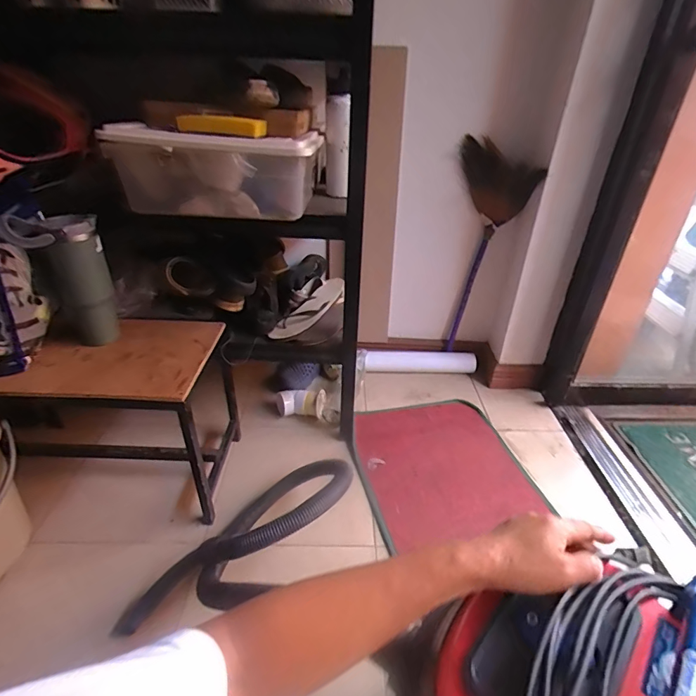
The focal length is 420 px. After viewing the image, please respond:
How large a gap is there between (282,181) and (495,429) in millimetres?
994

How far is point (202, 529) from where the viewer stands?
103.1 centimetres

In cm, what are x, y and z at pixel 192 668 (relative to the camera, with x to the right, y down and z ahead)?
(-9.9, 20.5, 26.9)

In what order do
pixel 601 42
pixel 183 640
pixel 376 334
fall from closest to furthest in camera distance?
1. pixel 183 640
2. pixel 601 42
3. pixel 376 334

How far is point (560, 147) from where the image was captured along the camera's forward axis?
113.2 centimetres

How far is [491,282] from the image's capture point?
4.802 feet

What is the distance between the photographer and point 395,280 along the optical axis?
159.6 centimetres

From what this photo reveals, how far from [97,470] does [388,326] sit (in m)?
1.025

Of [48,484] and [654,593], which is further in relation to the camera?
[48,484]

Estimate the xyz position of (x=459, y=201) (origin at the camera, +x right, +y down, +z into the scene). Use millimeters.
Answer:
(374, -491, 1414)

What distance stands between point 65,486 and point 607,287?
5.315ft

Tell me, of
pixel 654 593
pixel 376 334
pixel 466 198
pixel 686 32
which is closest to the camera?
pixel 654 593

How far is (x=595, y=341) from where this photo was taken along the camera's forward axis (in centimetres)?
134.5

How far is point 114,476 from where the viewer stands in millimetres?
1131

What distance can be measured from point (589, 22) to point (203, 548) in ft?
4.879

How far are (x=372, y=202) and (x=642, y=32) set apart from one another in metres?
0.752

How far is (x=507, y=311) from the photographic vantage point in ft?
4.750

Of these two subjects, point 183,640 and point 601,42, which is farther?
point 601,42

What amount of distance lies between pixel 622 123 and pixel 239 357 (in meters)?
1.178

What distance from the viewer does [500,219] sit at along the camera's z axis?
4.505ft

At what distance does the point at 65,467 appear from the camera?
1.118 m

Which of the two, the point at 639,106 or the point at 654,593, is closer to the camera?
the point at 654,593

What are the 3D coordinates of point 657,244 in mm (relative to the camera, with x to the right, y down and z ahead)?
(894, -299, 1217)
